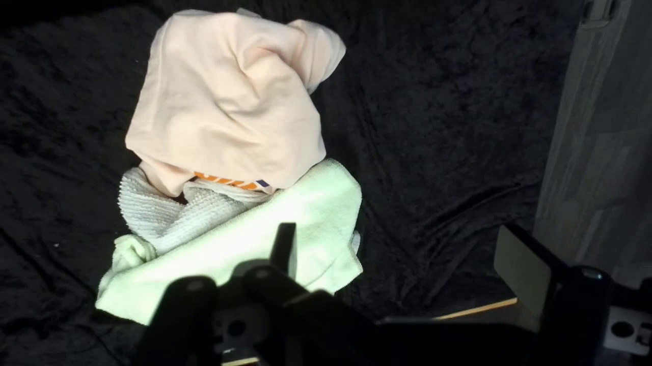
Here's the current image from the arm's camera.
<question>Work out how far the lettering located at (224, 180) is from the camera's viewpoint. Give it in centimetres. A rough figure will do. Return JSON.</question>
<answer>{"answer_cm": 37}</answer>
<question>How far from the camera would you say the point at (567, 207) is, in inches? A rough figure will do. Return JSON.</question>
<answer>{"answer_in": 66}</answer>
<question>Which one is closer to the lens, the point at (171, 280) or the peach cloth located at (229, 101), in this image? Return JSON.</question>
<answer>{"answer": "peach cloth located at (229, 101)"}</answer>
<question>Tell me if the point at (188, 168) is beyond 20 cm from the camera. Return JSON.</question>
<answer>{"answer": true}</answer>
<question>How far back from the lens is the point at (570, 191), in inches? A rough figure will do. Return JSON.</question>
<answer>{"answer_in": 64}</answer>
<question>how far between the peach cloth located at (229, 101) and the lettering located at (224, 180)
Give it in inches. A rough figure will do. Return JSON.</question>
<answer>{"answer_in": 3}</answer>
